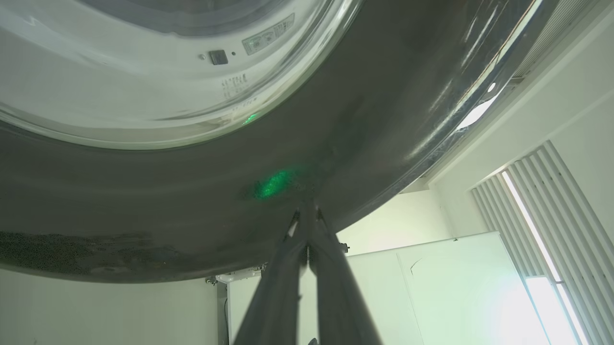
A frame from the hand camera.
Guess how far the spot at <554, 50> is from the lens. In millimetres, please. 1436 millimetres
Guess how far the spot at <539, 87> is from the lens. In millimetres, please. 1586 millimetres
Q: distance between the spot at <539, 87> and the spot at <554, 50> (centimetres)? 25.3 centimetres
